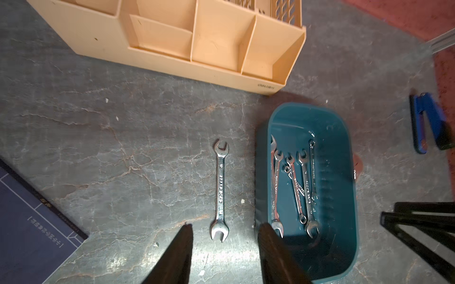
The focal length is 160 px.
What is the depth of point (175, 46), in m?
0.243
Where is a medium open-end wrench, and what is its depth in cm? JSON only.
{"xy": [218, 226], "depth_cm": 25.3}
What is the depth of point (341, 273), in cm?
23.5
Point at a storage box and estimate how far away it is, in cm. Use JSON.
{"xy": [226, 43], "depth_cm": 27.0}
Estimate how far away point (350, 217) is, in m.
0.264
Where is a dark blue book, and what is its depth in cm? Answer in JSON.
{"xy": [40, 238], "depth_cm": 18.8}
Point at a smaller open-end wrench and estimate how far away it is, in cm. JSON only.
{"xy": [302, 218], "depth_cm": 30.1}
